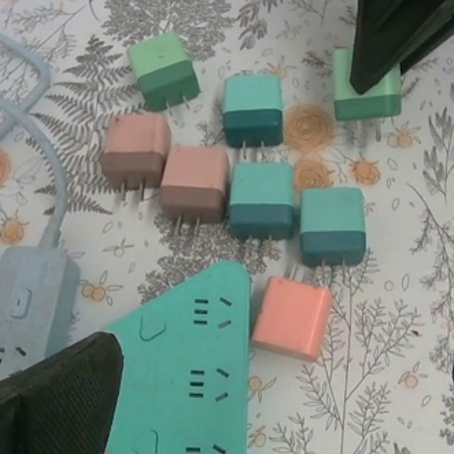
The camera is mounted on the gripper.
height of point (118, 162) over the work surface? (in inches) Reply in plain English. Its height is 0.9 in.
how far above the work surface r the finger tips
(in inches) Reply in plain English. The drop is 7.5 in.
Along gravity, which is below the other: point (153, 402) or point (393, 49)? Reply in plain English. It's point (153, 402).
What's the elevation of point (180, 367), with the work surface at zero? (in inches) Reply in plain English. It's 1.4 in up.
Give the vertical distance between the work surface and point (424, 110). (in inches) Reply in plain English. It's 0.0 in up.
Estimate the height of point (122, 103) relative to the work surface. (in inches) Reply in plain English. Its height is 0.0 in.
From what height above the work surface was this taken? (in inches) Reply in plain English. It's 13.3 in up.
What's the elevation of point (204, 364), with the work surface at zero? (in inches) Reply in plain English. Its height is 1.3 in.
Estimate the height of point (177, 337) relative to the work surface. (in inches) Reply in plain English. It's 1.4 in up.
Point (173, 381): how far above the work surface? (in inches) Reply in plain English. Its height is 1.4 in.
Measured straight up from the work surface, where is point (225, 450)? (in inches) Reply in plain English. Its height is 1.2 in.
